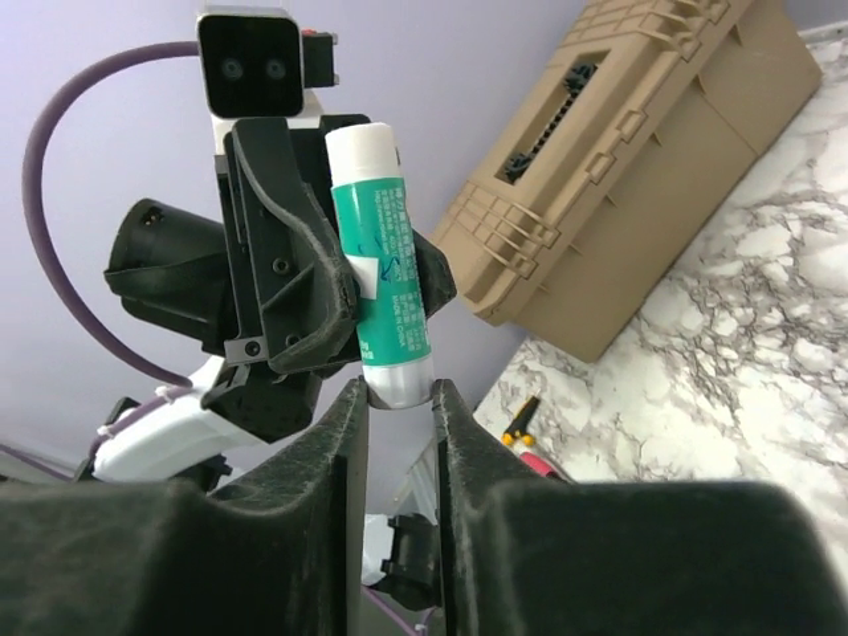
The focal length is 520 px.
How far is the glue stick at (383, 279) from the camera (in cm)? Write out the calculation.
Physical size ≈ 7.2 cm
Opposite edges: (357, 126), (405, 407)
Size in pixels = sqrt((405 - 357)^2 + (407 - 126)^2) = 285 px
Depth = focal length * physical size / size in pixels = 520 * 7.2 / 285 = 13.1 cm
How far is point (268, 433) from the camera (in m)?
0.355
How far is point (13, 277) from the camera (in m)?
0.665
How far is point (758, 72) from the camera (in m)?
0.532
